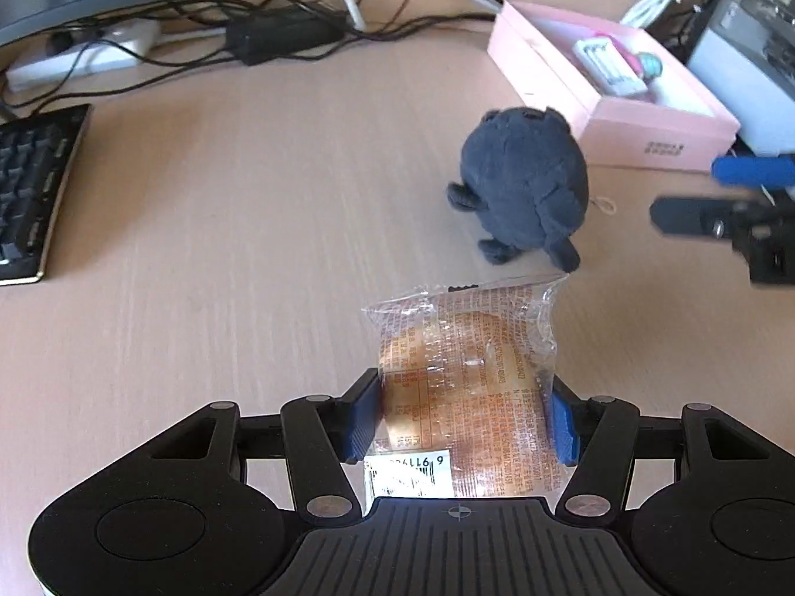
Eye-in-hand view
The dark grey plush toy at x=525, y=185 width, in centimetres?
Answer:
6.8 centimetres
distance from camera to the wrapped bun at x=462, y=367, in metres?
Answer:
0.137 metres
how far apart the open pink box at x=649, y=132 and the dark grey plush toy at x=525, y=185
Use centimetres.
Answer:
17.9 centimetres
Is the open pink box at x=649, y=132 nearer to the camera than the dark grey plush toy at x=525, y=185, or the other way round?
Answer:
the dark grey plush toy
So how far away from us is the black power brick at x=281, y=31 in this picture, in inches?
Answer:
12.4 inches
